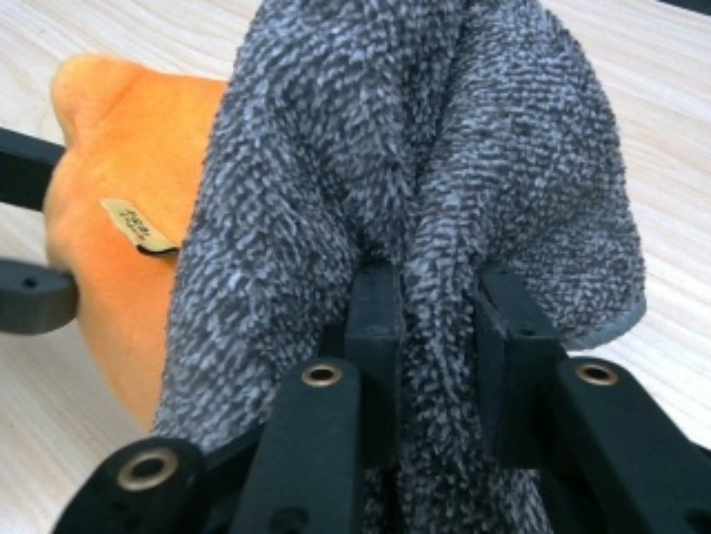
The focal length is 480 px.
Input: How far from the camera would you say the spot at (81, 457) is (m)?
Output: approximately 0.195 meters
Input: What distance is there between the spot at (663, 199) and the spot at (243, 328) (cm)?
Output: approximately 24.9 centimeters
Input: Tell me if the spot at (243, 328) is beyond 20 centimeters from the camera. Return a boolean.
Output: false
